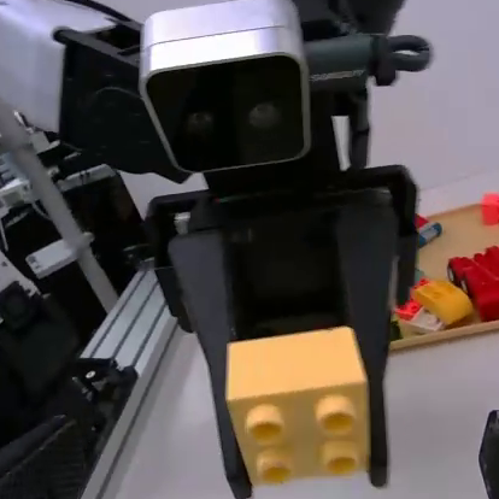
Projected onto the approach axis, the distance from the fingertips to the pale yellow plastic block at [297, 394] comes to 12 millimetres.
